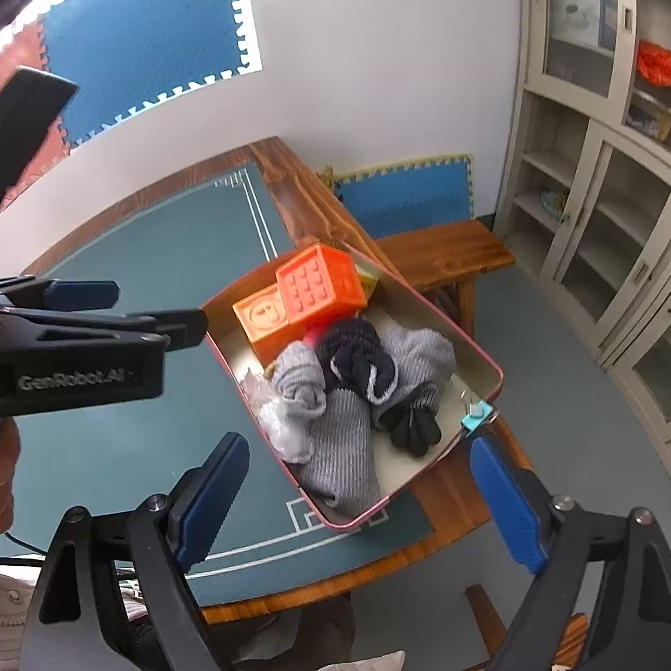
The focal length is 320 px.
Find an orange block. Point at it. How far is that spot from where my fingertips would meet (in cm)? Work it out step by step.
Where the fingertips would meet: at (361, 437), depth ≈ 12.9 cm
Orange block: at (320, 289), depth ≈ 25.3 cm
Ahead = object depth − fingertip depth = 25.3 − 12.9 = 12.4 cm
Right of the fingertips ≈ -3.2 cm
Down from the fingertips ≈ -8.5 cm
Total distance = √(ahead² + right² + down²) = √(12.4² + (-3.2)² + (-8.5)²) = 15.4 cm
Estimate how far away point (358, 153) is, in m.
0.914
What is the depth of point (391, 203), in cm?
107.9
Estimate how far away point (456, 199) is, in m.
1.157
